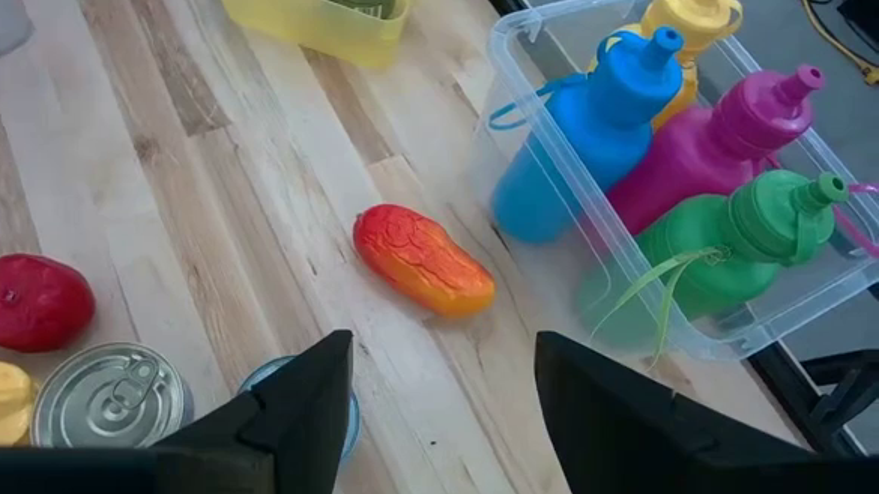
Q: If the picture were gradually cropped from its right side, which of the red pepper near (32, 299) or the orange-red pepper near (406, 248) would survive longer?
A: the red pepper
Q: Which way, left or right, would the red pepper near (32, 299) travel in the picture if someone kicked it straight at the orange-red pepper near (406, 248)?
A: right
